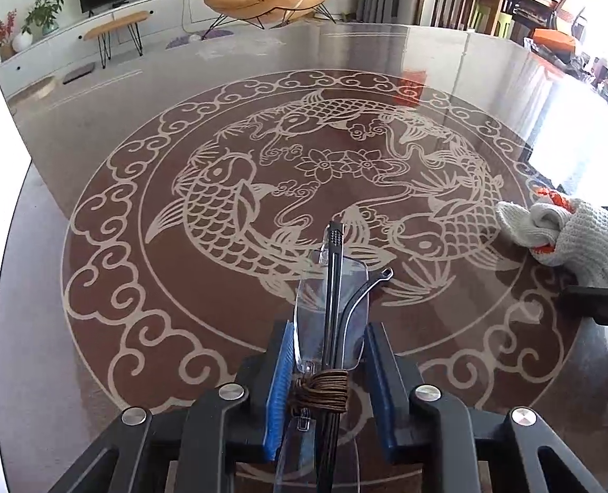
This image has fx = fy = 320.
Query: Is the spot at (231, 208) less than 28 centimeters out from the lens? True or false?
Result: true
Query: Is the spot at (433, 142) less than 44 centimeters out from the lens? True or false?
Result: true
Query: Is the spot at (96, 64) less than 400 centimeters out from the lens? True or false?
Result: true
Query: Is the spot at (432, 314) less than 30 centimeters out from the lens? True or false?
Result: true
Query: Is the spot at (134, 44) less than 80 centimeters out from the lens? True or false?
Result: false
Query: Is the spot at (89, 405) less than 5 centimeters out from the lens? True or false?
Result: false
